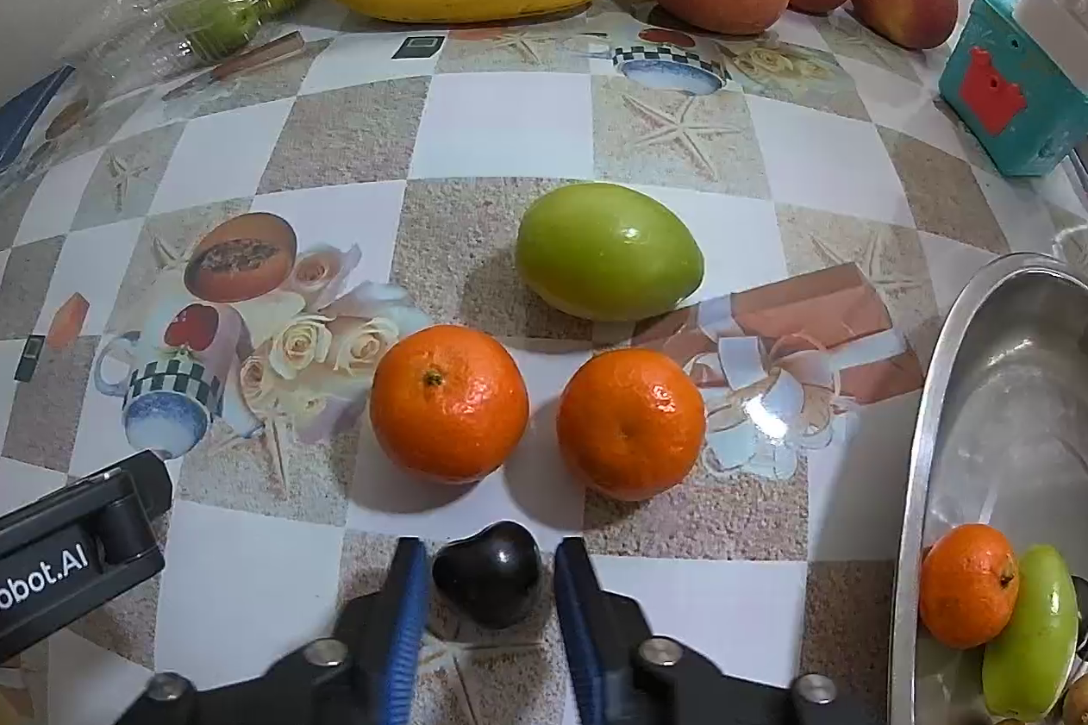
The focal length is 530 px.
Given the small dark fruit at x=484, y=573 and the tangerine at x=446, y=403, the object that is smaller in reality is the small dark fruit.
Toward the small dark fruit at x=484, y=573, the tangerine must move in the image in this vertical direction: down.
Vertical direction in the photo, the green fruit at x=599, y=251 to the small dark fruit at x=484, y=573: down.
